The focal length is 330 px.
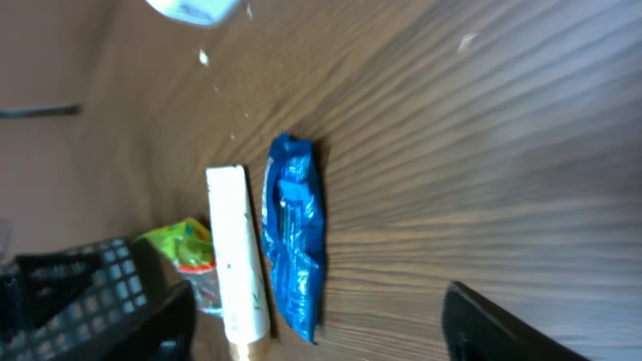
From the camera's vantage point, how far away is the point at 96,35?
533 mm

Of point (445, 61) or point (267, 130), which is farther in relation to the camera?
point (267, 130)

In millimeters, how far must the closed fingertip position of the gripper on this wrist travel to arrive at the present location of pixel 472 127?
133

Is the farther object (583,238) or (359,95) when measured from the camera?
(359,95)

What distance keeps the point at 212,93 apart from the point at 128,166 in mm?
361

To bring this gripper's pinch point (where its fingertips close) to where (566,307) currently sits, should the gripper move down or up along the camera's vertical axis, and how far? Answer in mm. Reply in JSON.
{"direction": "down", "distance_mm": 31}

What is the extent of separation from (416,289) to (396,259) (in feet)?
0.079

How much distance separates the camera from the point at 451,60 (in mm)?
176

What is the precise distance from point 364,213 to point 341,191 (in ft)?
0.082

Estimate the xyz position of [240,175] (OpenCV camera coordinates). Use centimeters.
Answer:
(-8.0, -0.3, 33.5)

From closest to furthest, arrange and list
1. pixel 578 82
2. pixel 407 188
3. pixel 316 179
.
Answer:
pixel 578 82, pixel 407 188, pixel 316 179

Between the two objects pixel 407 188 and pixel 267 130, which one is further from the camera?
pixel 267 130

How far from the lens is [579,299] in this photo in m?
0.161

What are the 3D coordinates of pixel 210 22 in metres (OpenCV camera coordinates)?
(-0.099, -0.143, 0.297)

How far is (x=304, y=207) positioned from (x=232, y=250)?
5.05 inches

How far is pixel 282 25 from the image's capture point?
25.4cm

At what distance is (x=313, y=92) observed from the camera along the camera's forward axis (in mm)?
249

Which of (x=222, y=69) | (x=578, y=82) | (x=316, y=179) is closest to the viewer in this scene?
(x=578, y=82)

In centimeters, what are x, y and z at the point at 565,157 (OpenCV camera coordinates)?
(11.6, -1.0, 15.1)

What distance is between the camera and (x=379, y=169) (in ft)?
0.737

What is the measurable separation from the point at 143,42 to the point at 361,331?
17.36 inches

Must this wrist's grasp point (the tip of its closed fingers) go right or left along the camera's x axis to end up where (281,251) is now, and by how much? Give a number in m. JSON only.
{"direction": "left", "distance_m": 0.031}

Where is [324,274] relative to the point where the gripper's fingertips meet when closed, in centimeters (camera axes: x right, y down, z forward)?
(0.6, 5.1, 19.7)

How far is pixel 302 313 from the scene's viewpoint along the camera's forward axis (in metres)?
0.286

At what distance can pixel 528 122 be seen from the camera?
0.520ft

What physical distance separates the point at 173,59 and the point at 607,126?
1.337ft

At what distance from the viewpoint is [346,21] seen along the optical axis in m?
0.214
